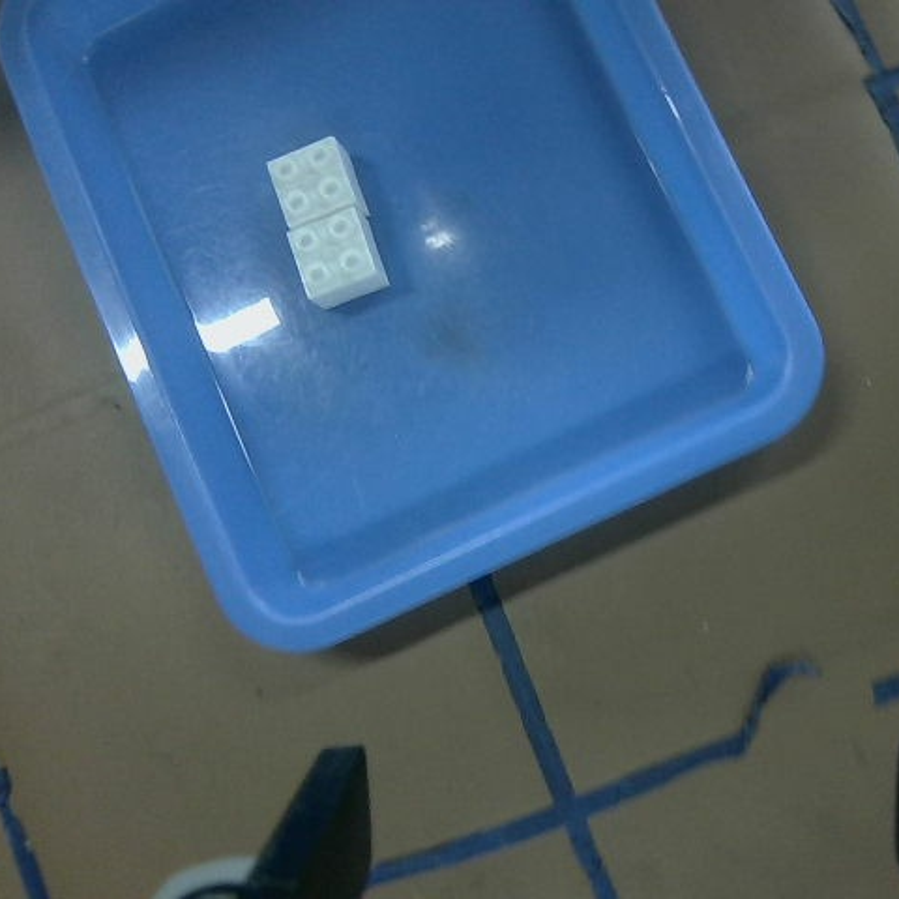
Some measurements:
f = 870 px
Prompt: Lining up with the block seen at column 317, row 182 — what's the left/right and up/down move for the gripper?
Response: 12 cm to the left and 15 cm up to line up with the block seen at column 317, row 182.

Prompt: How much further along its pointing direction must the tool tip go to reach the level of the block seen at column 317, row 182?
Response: 23 cm in the pointing direction.

